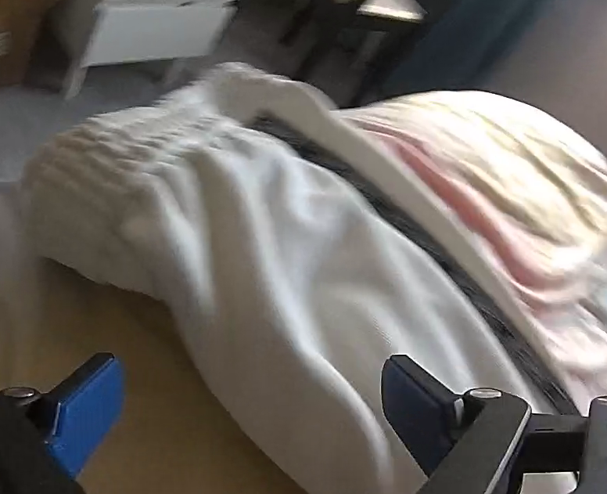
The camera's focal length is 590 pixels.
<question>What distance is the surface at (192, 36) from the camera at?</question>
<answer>It's about 130.0 cm away.</answer>
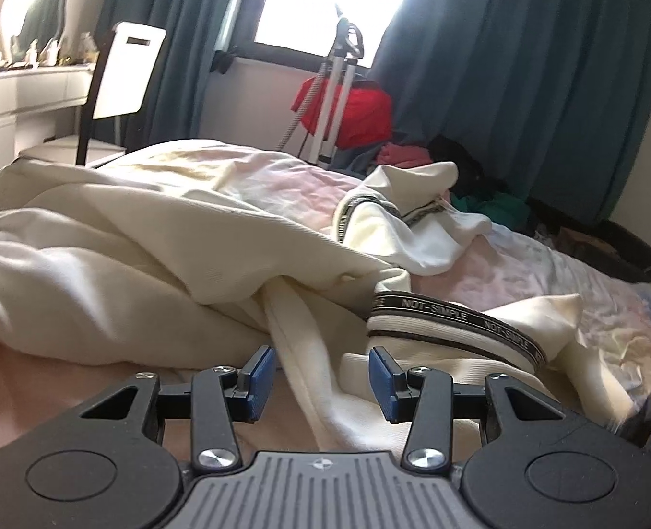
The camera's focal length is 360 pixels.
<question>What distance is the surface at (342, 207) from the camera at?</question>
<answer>It's about 41.2 cm away.</answer>
